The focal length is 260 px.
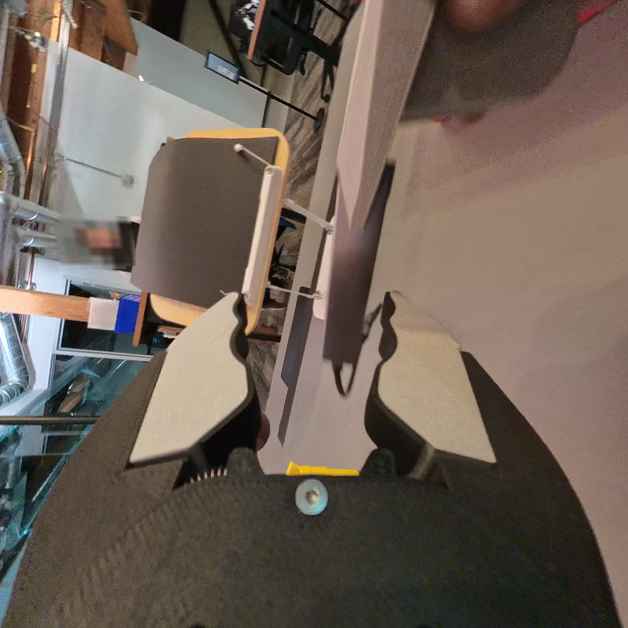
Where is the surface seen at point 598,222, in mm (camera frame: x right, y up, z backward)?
(201, 64, -186)

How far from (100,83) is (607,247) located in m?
5.488

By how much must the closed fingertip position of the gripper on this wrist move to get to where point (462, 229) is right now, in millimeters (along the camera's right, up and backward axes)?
(160, 81, -142)

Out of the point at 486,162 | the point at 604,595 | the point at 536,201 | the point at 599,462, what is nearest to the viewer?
the point at 604,595

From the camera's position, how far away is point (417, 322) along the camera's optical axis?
0.101 metres

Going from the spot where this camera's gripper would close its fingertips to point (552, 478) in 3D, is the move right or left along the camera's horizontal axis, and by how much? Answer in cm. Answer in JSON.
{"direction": "right", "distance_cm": 5.0}

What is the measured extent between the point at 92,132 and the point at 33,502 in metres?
5.661

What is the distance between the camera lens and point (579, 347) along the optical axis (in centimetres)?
18.4

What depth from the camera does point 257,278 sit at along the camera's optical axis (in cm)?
40.3

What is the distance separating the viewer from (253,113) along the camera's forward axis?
4605 millimetres

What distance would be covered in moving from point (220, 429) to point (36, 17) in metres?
5.094

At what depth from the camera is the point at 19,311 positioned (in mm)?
2158

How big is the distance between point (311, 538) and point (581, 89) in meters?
0.341

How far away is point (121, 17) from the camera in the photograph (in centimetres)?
447.2

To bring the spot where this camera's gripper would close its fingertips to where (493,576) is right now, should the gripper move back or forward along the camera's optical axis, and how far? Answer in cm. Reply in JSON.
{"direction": "back", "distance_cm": 10.3}

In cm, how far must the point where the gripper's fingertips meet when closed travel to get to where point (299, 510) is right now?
10.5

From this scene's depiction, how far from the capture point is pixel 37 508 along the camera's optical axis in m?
4.287

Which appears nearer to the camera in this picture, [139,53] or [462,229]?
[462,229]

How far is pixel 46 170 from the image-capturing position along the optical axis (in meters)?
3.267

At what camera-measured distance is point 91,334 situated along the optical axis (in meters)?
4.097

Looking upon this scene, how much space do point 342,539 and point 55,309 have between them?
3.104 m

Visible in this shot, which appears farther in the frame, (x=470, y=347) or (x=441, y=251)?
(x=441, y=251)

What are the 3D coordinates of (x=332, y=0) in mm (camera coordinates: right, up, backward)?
(214, 3571, -3001)

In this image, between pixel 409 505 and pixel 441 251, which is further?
pixel 441 251

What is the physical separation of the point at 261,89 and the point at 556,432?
355.3 cm

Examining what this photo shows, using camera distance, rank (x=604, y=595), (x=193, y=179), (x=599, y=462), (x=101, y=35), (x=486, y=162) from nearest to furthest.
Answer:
(x=604, y=595)
(x=599, y=462)
(x=486, y=162)
(x=193, y=179)
(x=101, y=35)

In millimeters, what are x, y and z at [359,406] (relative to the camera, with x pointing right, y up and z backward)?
(68, -138, -394)
